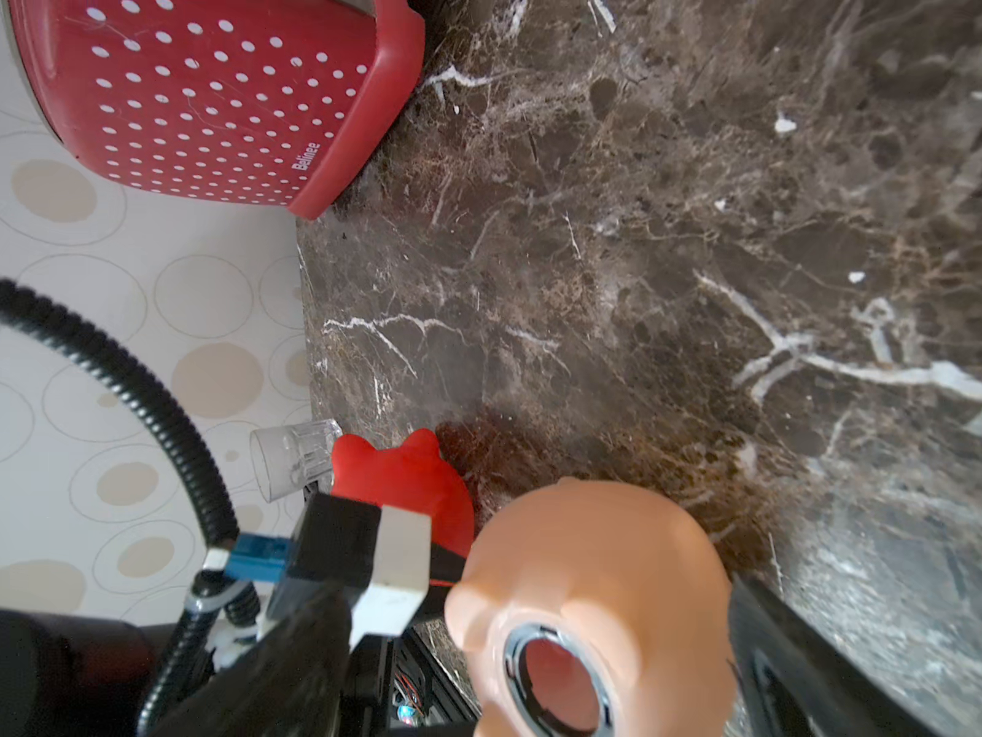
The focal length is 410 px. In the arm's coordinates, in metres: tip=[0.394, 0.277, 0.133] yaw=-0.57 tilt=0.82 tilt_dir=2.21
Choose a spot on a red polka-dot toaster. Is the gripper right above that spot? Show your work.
Red polka-dot toaster: at (215, 100)
Going straight down, the gripper lands at: (738, 451)
Error right in the picture ≈ -0.286 m
Error up in the picture ≈ 0.168 m
Picture right, in the arm's axes = (cos(yaw), sin(yaw)) = (cos(-0.57), sin(-0.57)) = (0.842, -0.540)
Picture up, in the arm's axes = (-sin(yaw), cos(yaw)) = (0.540, 0.842)
Move = error right × picture right + error up × picture up = -0.286 × (0.842, -0.540) + 0.168 × (0.540, 0.842) = (-0.150, 0.296) m
New position = tip + move = (0.394, 0.277) + (-0.150, 0.296) = (0.244, 0.573) m
Distance to move = √((-0.150)² + 0.296²) = 0.332 m
Lined up (within 0.02 m)? 0.332 ≥ 0.02, so no
